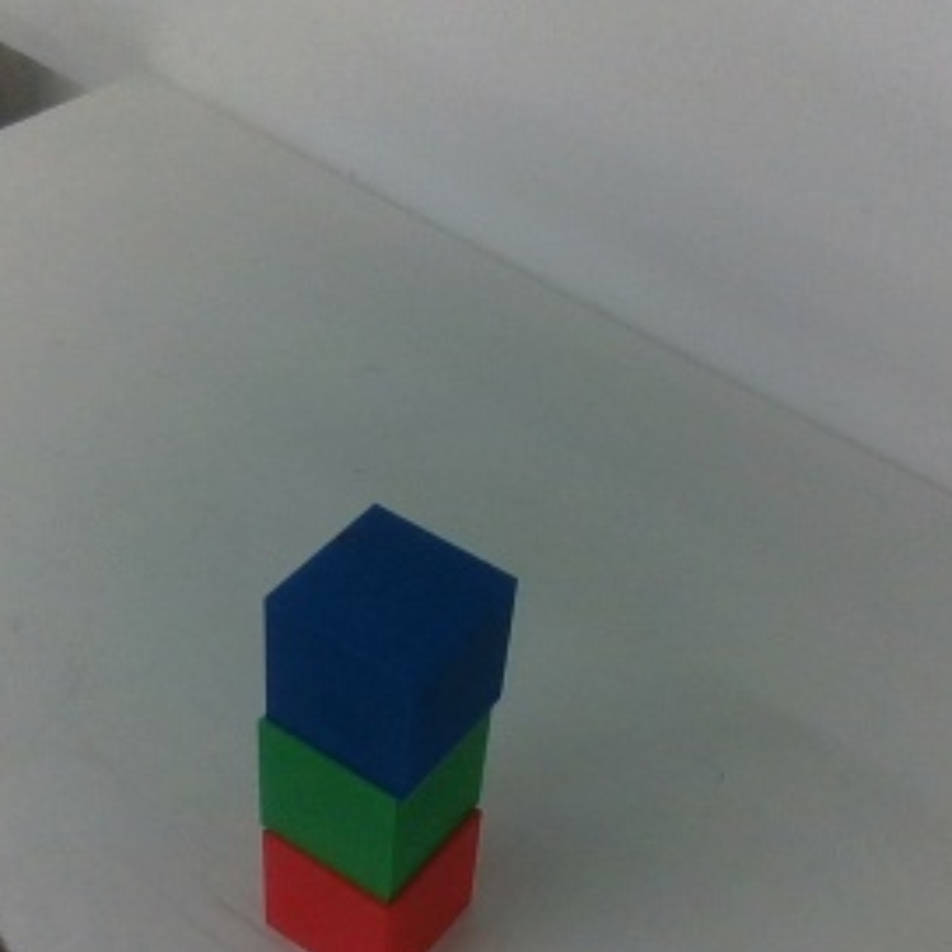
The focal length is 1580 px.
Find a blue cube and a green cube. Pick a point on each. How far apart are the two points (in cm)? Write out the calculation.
Blue cube: pixel (386, 617), depth ≈ 42.6 cm
Green cube: pixel (372, 831), depth ≈ 45.9 cm
Offset across the image ≈ 6.2 cm
Depth offset = 45.9 - 42.6 = 3.3 cm
Straight-line distance = sqrt(offset across the image^2 + depth offset^2) = sqrt(6.2^2 + 3.3^2) = 7.0 cm
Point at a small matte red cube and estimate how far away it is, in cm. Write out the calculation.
Pixel: (372, 936)
Edge pixels: (271, 922), (466, 902)
Size in pixels = sqrt((466 - 271)^2 + (922 - 902)^2) = 196 px
Actual size ≈ 6.4 cm
Depth = focal length * actual size / size in pixels = 1580 * 6.4 / 196 = 51.6 cm
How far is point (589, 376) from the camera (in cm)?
75.4
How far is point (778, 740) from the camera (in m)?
0.599
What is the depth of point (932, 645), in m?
0.641
